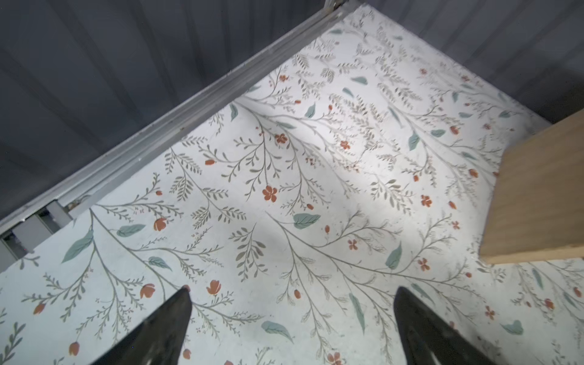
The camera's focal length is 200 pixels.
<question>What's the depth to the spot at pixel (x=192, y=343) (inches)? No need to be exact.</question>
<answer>Around 7 inches.</answer>
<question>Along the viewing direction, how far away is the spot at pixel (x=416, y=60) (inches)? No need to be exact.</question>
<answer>Around 16 inches.</answer>
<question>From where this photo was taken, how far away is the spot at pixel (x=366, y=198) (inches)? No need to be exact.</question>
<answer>Around 10 inches.</answer>
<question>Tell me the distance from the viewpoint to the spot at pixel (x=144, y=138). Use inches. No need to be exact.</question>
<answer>Around 11 inches.</answer>
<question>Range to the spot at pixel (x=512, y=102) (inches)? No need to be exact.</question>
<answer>Around 16 inches.</answer>
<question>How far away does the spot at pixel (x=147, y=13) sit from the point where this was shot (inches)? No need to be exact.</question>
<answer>Around 9 inches.</answer>
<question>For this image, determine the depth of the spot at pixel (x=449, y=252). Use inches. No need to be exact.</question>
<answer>Around 10 inches.</answer>
